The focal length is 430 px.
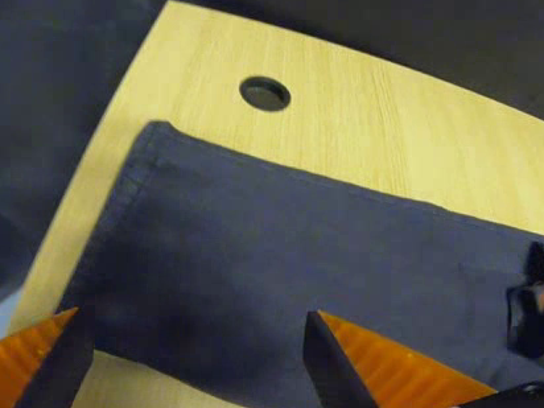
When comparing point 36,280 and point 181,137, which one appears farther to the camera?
point 181,137

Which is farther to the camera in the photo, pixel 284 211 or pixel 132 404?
pixel 284 211

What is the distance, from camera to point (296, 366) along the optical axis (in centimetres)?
19.6

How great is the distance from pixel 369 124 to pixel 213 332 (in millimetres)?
216

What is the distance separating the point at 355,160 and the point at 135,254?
16.9cm

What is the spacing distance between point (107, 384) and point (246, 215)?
0.126m

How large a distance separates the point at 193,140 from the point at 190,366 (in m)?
0.150

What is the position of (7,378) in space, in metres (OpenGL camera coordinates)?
(-0.065, -0.055, -0.086)

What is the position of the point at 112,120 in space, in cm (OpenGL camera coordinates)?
(-10.1, 5.9, -25.1)

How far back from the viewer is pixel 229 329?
0.198 meters

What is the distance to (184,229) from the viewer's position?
0.718 ft

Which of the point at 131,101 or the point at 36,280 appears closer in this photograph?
the point at 36,280

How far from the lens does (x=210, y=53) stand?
12.59 inches

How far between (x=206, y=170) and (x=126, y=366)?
0.132 metres

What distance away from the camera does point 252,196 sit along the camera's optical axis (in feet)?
0.804

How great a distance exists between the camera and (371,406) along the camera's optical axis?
0.093 meters

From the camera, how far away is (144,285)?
19.6cm

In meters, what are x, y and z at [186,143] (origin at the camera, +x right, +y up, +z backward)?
(-0.052, 0.042, -0.251)

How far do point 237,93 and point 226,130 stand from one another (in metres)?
0.045

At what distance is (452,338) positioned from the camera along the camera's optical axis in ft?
0.744

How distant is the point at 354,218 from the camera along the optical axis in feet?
0.852
